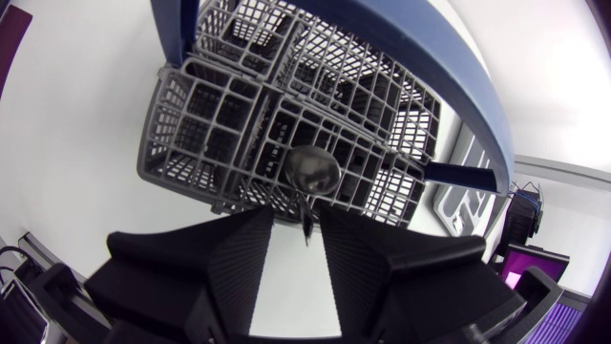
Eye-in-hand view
**Of the organizer at 450,203 and the metal spoon at 312,172, which is a longer way from the camera?**
The organizer

**Of the basket at 215,125 and the surface at 375,96, which is a longer way from the camera?**
The surface at 375,96

**Of the surface at 241,41 and the surface at 260,63, which is a longer way from the camera?**
The surface at 241,41

**Of the surface at 438,127 and the surface at 202,216, which is a longer way from the camera?**
The surface at 202,216

**Of the surface at 290,311 and the surface at 154,215, which is a longer way from the camera?**
The surface at 290,311

**Tell me how far it is between the organizer at 450,203 and the basket at 215,125. A rough figure will do. Say it as you would aloud.**
Nineteen inches

